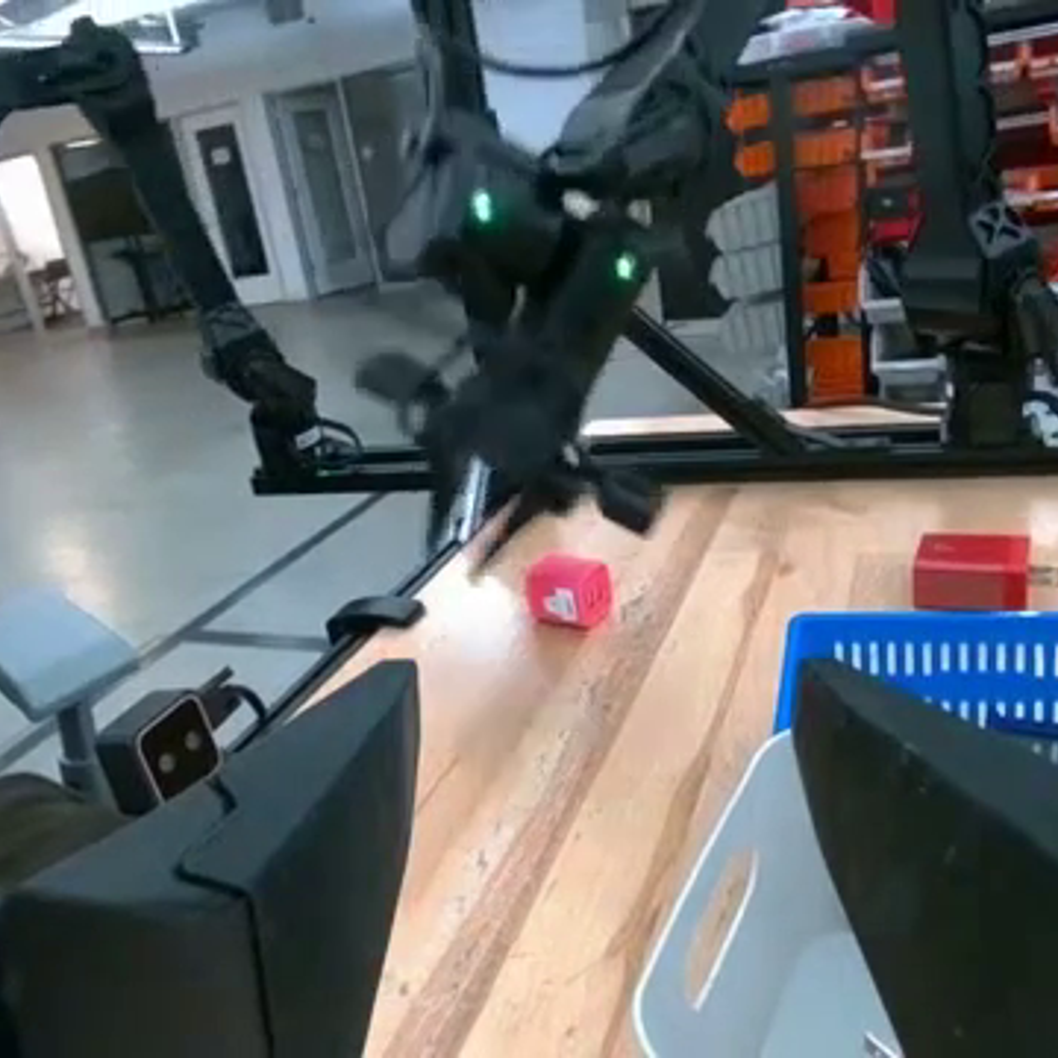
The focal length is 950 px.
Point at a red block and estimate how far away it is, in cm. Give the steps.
Pixel: (571, 583)
Edge pixels: (527, 590), (609, 590)
Size in the image = 609 − 527 = 82 px
True size ≈ 4.7 cm
Distance from the camera = focal length × true size ÷ size in the image = 950 × 4.7 ÷ 82 = 54.5 cm
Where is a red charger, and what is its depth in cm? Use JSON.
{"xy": [974, 574], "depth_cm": 47.6}
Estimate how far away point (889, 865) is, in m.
0.083
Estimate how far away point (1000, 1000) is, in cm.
6.8
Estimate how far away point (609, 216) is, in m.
0.465
